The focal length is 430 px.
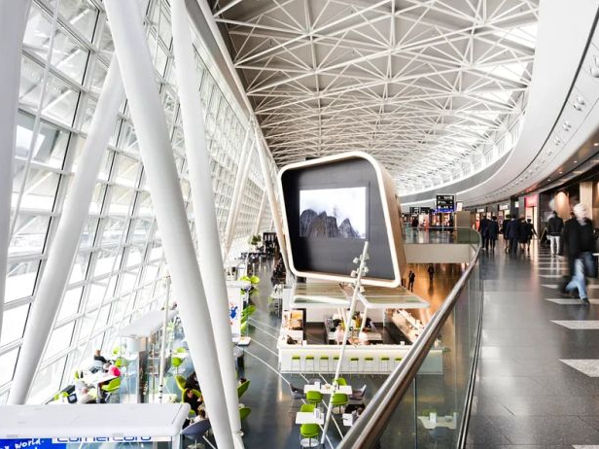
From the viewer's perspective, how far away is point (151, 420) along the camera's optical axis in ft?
16.1

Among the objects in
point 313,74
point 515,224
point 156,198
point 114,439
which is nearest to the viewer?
point 114,439

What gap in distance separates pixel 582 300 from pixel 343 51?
24.6 m

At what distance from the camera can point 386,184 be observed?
14.8 metres

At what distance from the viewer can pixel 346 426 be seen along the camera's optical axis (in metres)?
12.5

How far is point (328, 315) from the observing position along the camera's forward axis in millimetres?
26517

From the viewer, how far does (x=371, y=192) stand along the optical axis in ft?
49.2

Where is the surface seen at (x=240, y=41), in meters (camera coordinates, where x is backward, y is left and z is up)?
(-26.58, 3.65, 11.35)

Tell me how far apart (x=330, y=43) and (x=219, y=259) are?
67.4 feet

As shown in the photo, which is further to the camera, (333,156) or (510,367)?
(333,156)

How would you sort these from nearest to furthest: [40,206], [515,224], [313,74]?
[40,206]
[515,224]
[313,74]

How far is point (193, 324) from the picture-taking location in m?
7.20

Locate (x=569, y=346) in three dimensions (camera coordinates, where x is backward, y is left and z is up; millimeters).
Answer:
(-6129, -3828, -1731)

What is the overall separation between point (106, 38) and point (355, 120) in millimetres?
36651

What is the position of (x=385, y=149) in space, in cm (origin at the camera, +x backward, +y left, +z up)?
(-6543, -1308, 1146)

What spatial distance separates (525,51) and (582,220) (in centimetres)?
2113

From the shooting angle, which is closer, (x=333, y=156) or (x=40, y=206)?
(x=40, y=206)

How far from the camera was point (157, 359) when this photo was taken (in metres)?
13.9

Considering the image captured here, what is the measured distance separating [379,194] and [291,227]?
14.4 ft

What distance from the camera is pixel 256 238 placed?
43.0 m

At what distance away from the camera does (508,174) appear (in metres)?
35.6

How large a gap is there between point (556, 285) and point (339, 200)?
7.34m
